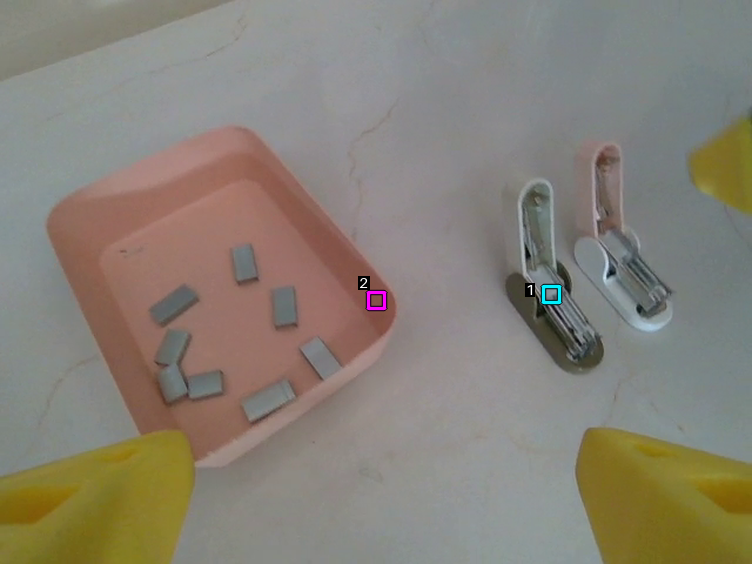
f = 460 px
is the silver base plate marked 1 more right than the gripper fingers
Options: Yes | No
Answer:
Yes
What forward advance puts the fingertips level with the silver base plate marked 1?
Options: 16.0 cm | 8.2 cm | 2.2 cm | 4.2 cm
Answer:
16.0 cm
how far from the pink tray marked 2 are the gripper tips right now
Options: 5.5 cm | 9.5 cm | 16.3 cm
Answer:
16.3 cm
